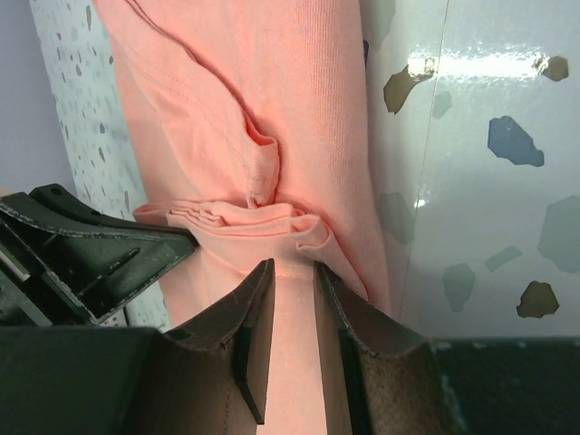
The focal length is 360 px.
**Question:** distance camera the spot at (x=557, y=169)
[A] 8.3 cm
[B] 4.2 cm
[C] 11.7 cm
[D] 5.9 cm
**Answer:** A

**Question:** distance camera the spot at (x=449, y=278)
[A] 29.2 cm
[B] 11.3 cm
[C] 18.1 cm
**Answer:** B

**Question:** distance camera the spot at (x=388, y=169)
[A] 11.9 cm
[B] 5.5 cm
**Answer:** A

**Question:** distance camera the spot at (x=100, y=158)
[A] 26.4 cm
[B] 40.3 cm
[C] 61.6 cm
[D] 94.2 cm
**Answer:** B

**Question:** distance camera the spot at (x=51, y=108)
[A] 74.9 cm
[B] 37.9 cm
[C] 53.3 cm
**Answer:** C

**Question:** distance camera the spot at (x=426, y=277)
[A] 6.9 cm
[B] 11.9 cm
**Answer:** B

